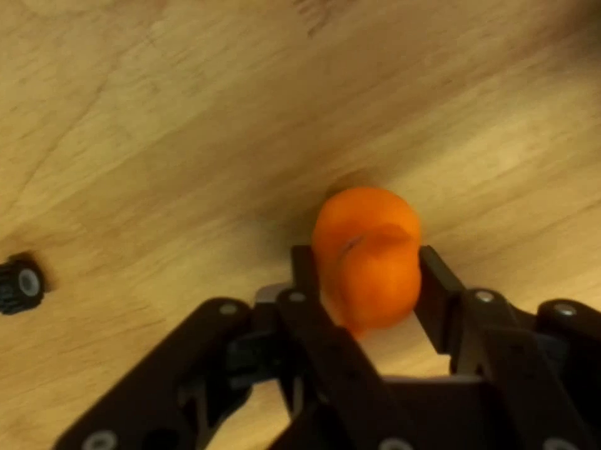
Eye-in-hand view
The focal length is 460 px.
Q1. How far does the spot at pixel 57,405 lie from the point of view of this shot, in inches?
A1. About 8.7 in

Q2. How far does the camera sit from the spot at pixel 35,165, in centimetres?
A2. About 16.8 cm

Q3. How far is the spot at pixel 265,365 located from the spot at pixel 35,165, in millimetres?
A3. About 119 mm

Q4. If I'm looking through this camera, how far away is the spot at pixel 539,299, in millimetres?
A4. About 208 mm

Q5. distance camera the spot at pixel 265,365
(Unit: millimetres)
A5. About 119 mm

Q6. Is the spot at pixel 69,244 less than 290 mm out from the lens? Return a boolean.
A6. True

